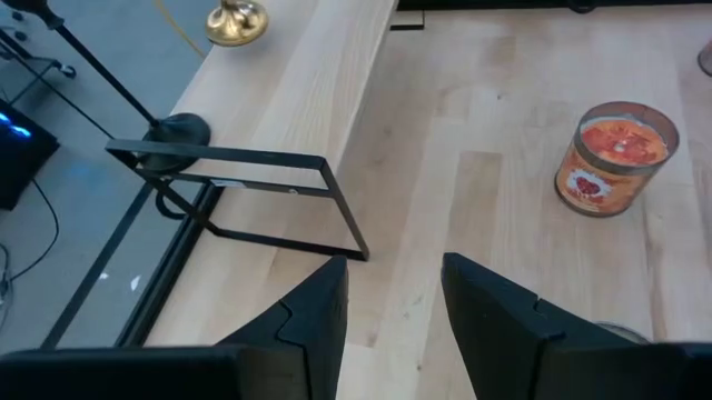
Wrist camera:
For the TCP to reach the orange jar seen at (x=626, y=138), what translation is needed in the TCP frame?
=> 23.5 cm right, 0.1 cm up and 23.2 cm forward
